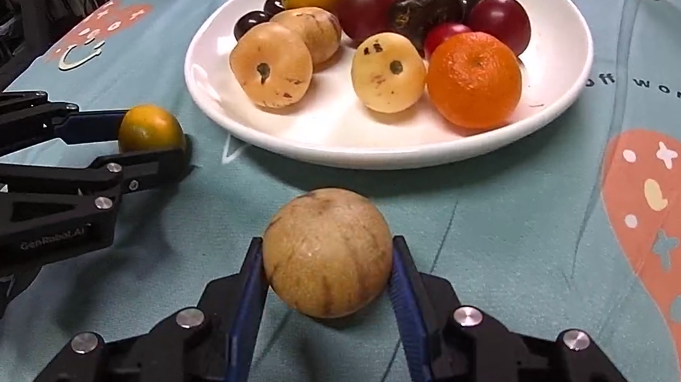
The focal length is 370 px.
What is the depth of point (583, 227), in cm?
13.0
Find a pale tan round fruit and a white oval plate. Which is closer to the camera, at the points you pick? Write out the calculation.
Pale tan round fruit: at (327, 250), depth: about 10.1 cm
White oval plate: at (330, 128), depth: about 18.8 cm
Comparison: 10.1 < 18.8
Closer to the camera: pale tan round fruit
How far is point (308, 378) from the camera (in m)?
0.116
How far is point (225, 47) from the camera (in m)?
0.245
